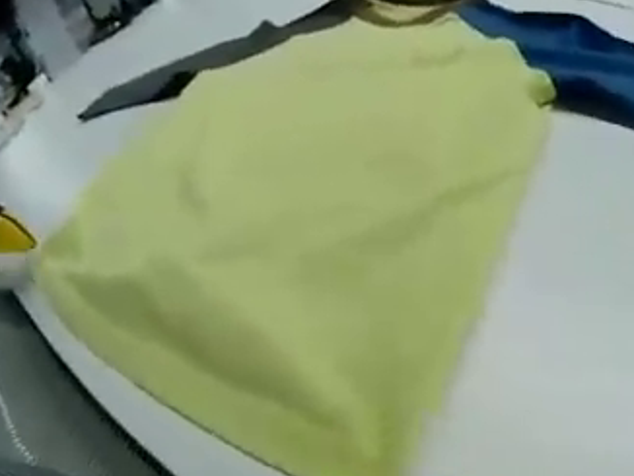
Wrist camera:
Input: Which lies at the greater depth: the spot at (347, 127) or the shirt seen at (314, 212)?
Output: spot at (347, 127)
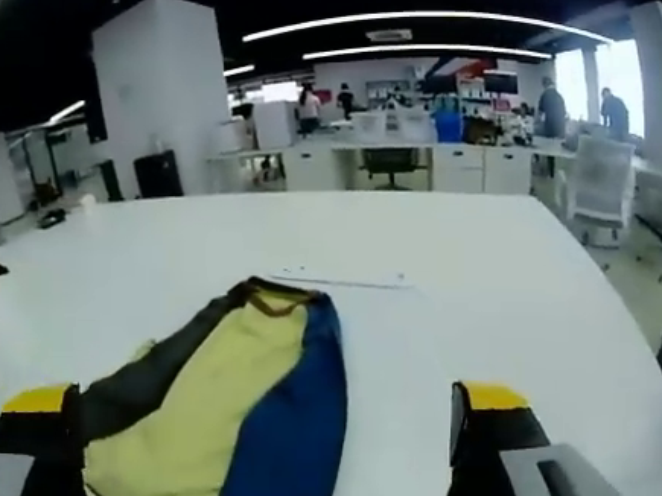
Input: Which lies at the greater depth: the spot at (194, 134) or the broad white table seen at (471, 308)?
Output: spot at (194, 134)
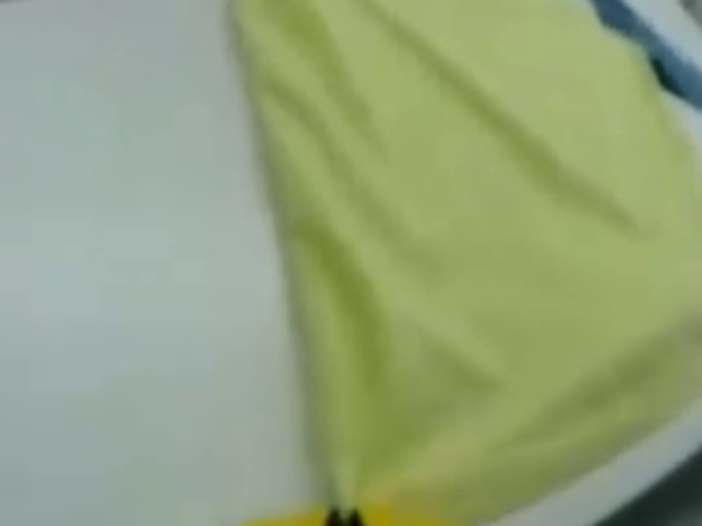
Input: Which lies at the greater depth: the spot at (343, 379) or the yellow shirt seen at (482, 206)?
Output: yellow shirt seen at (482, 206)
